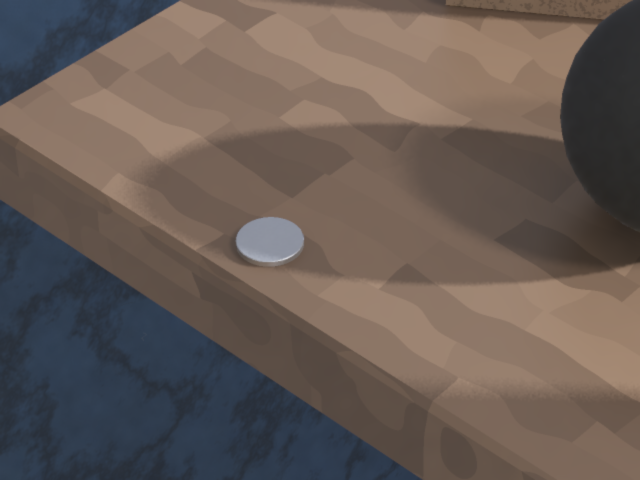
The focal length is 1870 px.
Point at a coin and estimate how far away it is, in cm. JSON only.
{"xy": [269, 241], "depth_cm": 50.4}
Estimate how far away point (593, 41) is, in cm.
48.3
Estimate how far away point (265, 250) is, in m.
0.501
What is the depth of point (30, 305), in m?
1.046
